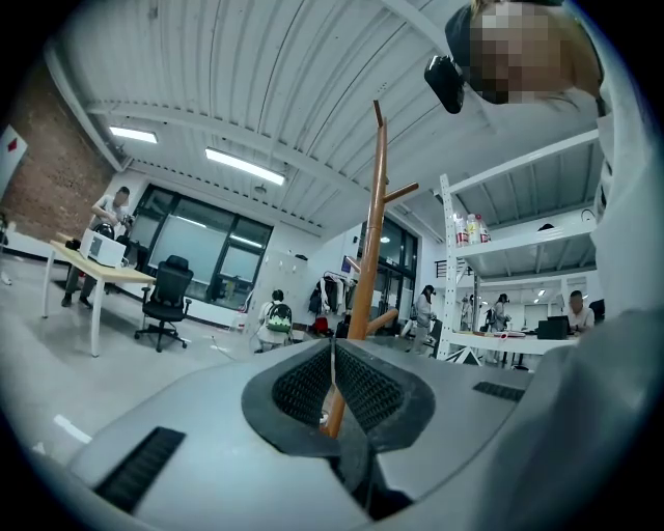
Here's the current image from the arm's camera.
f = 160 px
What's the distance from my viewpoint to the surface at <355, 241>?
4.43 m.
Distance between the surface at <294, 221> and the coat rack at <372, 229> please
3.67 m.
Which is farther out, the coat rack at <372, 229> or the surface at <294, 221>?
The surface at <294, 221>.
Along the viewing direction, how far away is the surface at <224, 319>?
2.96 m.
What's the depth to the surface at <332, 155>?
1.89 m.
